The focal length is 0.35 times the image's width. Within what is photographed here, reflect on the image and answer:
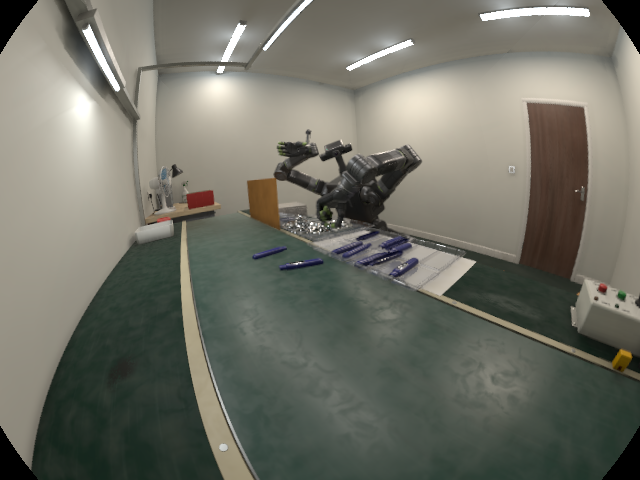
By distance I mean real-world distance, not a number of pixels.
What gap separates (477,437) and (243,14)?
2736 millimetres

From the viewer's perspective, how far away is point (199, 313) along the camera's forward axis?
1.305 feet

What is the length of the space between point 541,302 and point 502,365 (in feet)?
0.829

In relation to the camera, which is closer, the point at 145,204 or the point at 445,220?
the point at 145,204

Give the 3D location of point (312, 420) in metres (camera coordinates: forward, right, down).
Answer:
(0.193, -0.008, 0.203)

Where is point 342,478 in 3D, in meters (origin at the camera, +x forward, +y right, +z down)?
(0.121, 0.021, 0.223)

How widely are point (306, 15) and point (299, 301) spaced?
2.514m

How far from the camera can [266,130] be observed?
299.5 centimetres

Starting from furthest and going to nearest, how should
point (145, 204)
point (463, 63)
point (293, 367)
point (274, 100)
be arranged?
point (274, 100) > point (463, 63) > point (145, 204) > point (293, 367)

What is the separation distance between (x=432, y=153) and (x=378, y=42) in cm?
171.9

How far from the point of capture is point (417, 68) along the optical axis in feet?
8.068

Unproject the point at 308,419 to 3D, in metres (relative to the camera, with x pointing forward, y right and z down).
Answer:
(0.194, -0.013, 0.202)

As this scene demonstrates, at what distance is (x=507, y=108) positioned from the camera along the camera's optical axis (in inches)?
65.67

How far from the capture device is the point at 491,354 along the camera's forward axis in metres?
0.238

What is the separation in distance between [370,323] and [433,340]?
0.374 ft

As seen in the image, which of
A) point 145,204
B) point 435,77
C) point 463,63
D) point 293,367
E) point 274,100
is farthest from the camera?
point 274,100

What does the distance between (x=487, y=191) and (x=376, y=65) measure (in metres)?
2.388

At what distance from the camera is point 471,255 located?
7.969 feet

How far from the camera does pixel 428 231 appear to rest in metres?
3.156

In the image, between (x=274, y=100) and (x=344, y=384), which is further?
(x=274, y=100)

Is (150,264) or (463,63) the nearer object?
(150,264)

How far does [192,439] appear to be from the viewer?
5.77 inches

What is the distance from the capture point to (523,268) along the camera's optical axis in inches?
74.11
